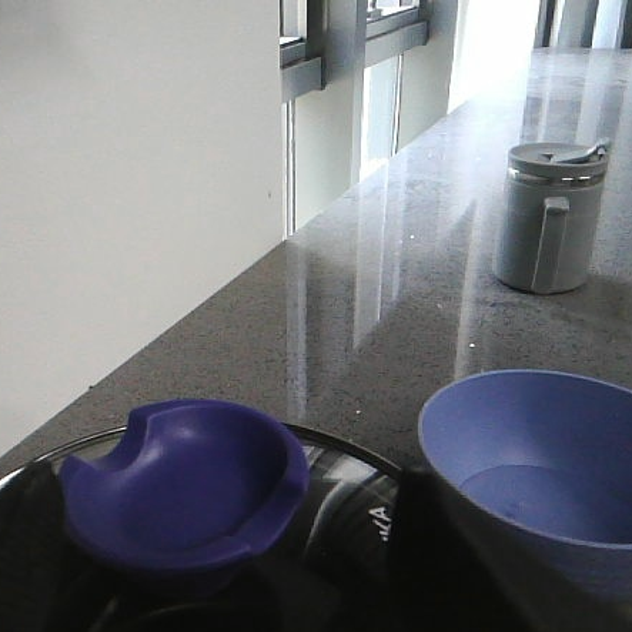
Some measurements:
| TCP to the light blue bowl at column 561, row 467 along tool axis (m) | 0.273 |
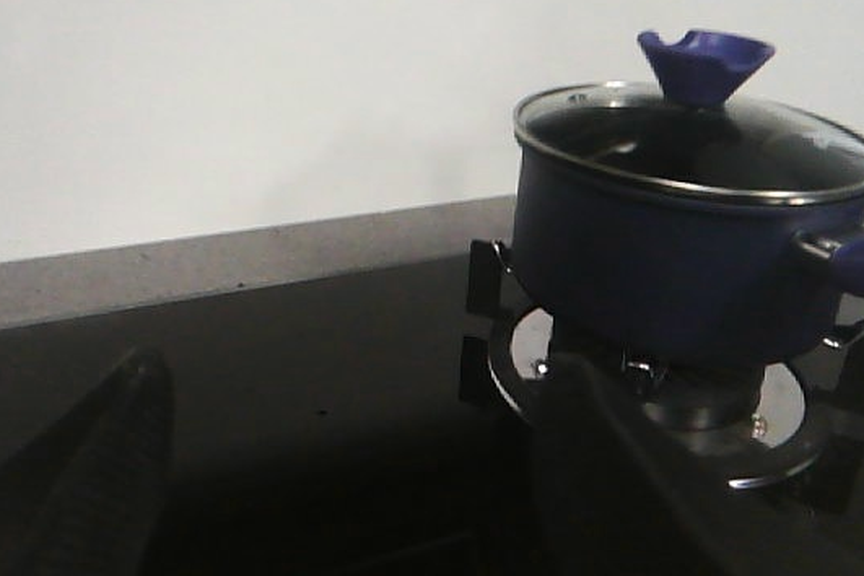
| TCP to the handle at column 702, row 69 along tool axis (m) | 0.254 |
